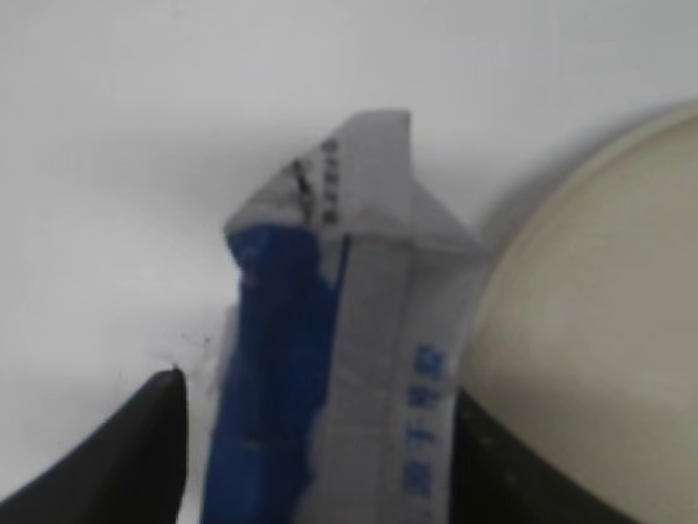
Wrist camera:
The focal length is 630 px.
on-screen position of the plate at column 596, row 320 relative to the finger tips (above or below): above
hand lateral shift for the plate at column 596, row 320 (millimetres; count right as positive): +77
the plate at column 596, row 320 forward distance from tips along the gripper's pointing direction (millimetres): 48
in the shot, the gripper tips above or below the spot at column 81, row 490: above
